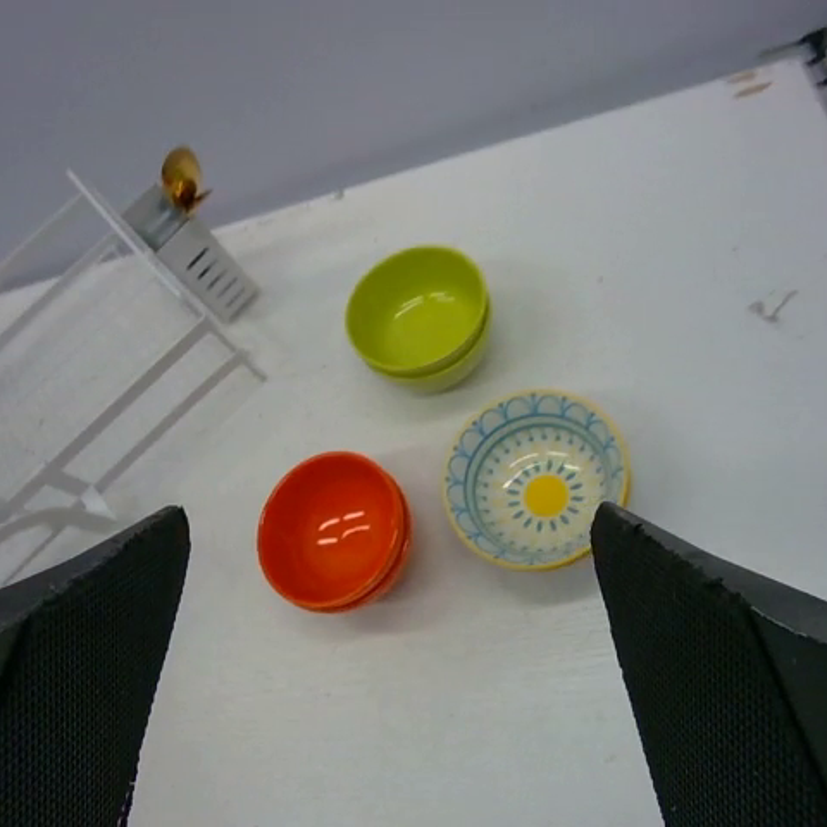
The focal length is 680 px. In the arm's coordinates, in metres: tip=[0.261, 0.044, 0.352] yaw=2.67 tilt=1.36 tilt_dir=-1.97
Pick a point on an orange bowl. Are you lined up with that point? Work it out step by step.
Orange bowl: pixel (331, 534)
Where the gripper would land if lowered straight down: (572, 680)
Error right in the picture ≈ -0.164 m
Error up in the picture ≈ 0.107 m
Picture right, in the arm's axes = (cos(yaw), sin(yaw)) = (cos(2.67), sin(2.67)) = (-0.891, 0.454)
Picture up, in the arm's axes = (-sin(yaw), cos(yaw)) = (-0.454, -0.891)
Move = error right * picture right + error up * picture up = -0.164 * (-0.891, 0.454) + 0.107 * (-0.454, -0.891) = (0.098, -0.170) m
New position = tip + move = (0.261, 0.044) + (0.098, -0.170) = (0.359, -0.126) m
Length of the move = sqrt(0.098^2 + (-0.170)^2) = 0.196 m
Lined up (within 0.02 m)? 0.196 >= 0.02, so no
